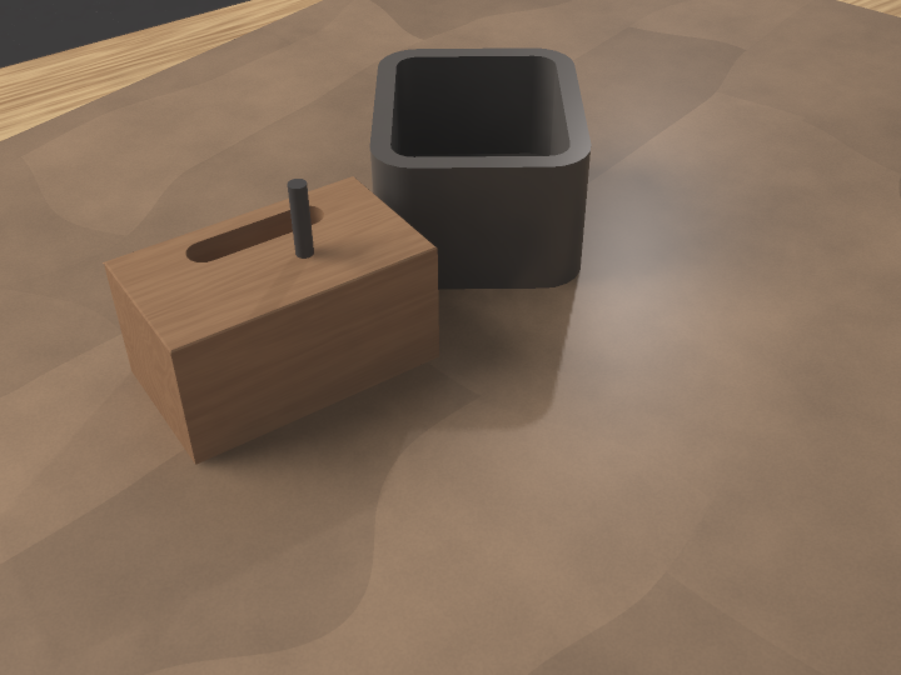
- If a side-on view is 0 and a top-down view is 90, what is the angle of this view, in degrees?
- 40°
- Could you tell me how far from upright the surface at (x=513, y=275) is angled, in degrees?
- 0°
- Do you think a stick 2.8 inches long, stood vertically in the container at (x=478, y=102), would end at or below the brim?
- no
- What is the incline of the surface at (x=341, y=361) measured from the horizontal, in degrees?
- 90°
